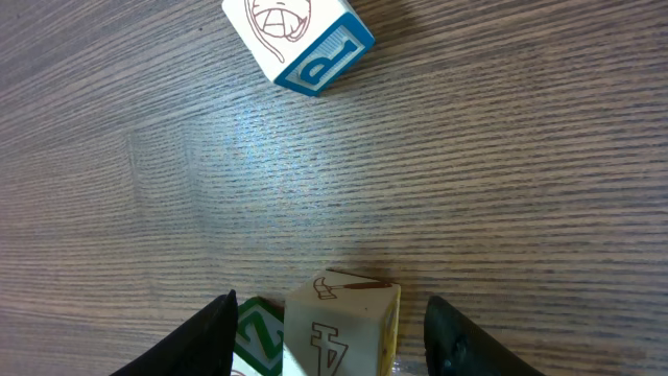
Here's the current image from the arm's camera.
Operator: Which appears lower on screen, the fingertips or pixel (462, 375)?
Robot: pixel (462, 375)
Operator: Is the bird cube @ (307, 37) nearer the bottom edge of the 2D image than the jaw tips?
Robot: no
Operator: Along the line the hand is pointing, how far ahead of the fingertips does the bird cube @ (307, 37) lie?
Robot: 2.9 centimeters
